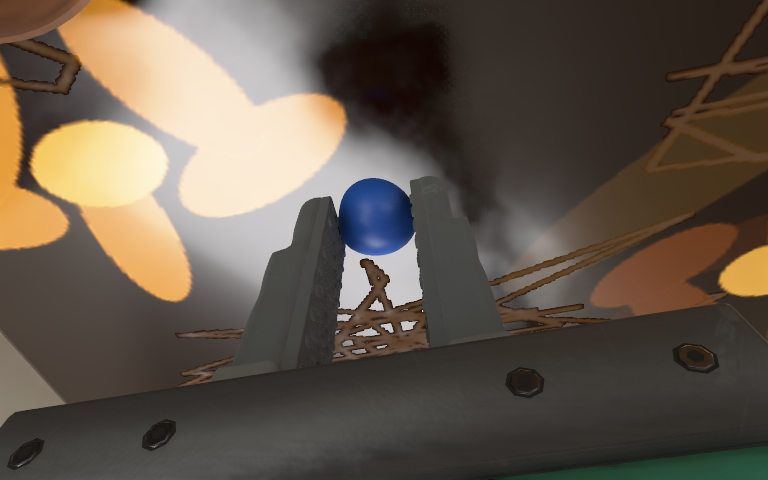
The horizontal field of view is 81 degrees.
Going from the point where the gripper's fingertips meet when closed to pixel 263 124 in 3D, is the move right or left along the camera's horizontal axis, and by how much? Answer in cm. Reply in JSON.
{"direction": "left", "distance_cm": 4.9}

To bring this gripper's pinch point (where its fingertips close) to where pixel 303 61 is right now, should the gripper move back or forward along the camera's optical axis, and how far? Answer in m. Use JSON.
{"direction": "forward", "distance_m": 0.028}

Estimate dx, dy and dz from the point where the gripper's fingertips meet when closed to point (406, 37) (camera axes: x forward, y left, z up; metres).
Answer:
(0.023, -0.011, 0.070)

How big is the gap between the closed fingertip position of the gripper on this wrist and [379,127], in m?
0.058

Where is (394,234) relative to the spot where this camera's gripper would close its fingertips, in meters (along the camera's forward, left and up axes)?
(-0.010, -0.006, -0.007)

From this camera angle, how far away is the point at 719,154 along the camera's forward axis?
0.203 meters

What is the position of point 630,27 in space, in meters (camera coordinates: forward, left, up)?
(0.175, -0.095, 0.082)

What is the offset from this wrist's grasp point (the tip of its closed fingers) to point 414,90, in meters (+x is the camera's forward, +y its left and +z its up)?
(0.034, -0.015, 0.053)

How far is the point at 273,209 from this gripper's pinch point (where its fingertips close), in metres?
0.081

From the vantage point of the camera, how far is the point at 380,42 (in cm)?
17.7

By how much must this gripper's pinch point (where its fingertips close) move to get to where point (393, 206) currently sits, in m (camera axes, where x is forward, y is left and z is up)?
(-0.012, -0.006, 0.001)

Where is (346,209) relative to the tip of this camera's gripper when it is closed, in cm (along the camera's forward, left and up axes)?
(-0.9, 0.9, 0.1)

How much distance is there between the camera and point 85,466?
0.061 m

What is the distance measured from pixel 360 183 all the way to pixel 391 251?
0.080 ft

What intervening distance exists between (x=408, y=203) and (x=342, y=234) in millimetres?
24

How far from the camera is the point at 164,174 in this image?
0.206 m

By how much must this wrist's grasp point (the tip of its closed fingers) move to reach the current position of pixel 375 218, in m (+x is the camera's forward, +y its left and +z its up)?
(-0.013, 0.000, -0.002)

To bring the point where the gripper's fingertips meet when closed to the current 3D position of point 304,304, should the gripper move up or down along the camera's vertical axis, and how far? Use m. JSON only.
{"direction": "down", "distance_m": 0.024}

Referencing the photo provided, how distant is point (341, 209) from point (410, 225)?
0.023m

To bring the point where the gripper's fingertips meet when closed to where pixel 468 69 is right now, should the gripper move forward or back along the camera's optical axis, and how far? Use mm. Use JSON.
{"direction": "forward", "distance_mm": 30}
